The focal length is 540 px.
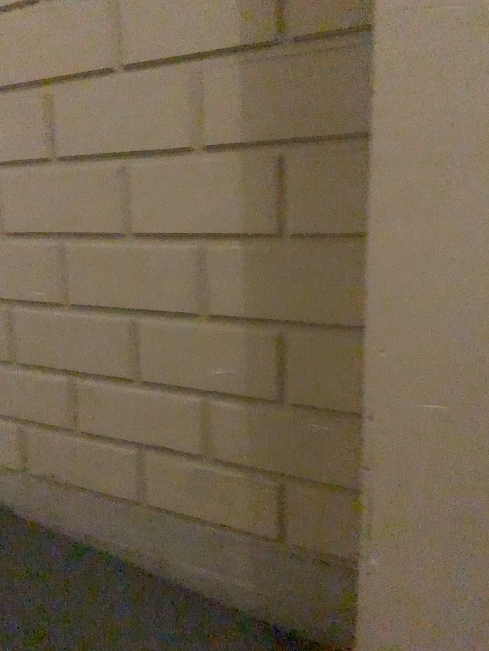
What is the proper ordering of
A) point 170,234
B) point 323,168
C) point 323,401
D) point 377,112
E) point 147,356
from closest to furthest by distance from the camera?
point 377,112 → point 323,168 → point 323,401 → point 170,234 → point 147,356

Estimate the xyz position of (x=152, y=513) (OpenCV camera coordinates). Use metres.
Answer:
(-0.37, 0.80, 2.21)

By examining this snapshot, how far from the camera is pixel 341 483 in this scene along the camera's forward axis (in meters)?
1.78

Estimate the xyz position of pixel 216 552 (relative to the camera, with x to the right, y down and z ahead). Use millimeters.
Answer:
(-104, 904, 2090)

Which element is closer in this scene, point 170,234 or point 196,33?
point 196,33

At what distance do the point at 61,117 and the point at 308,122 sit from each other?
100 cm

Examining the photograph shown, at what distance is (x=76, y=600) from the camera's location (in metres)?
2.01

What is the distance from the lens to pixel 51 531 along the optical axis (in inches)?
94.0

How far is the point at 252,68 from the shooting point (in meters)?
1.67

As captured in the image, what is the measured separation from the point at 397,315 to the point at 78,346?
142 cm

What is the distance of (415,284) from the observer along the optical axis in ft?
4.08

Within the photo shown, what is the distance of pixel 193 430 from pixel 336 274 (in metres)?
0.82

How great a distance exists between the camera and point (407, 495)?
1341 millimetres

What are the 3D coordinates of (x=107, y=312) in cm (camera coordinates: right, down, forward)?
(-54, -2, 213)

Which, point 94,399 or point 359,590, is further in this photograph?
point 94,399

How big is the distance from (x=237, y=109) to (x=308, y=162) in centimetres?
30

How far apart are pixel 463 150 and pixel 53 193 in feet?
5.19

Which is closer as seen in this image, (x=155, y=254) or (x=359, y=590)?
(x=359, y=590)

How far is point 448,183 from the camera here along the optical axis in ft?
3.84

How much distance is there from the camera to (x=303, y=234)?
169cm

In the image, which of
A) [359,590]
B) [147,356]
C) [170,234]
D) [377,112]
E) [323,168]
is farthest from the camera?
[147,356]

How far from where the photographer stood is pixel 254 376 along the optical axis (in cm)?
187

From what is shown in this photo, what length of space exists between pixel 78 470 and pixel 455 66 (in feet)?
6.82
